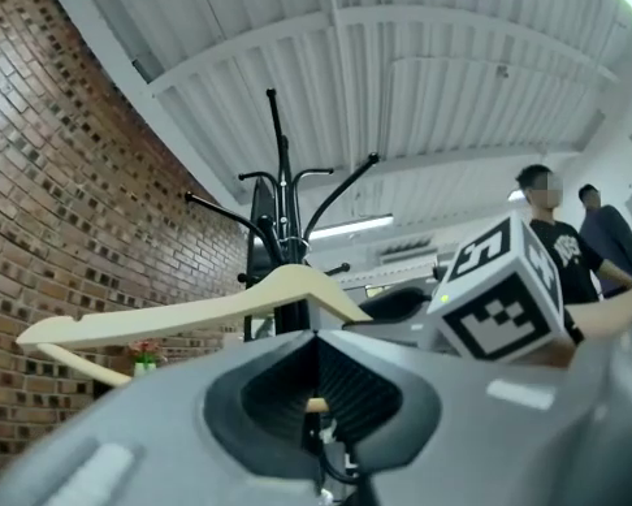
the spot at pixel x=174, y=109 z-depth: 41.3 inches
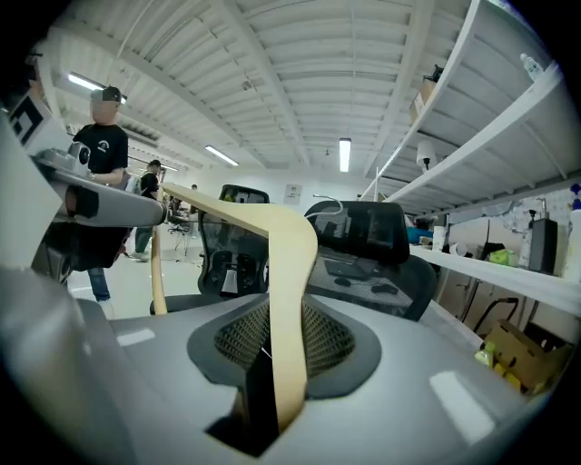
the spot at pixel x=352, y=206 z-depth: 15.8 inches
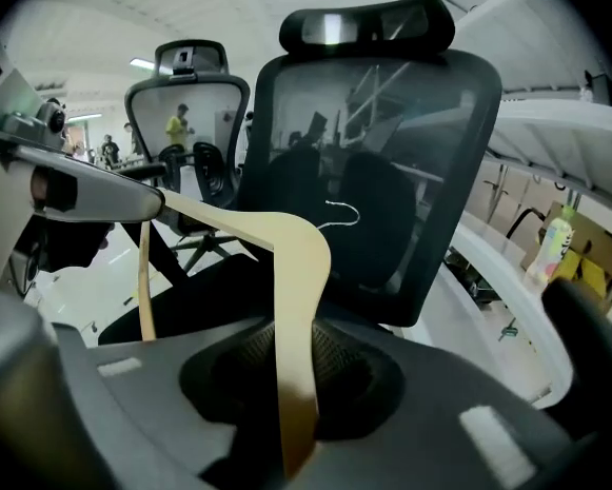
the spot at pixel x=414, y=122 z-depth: 7.4 inches
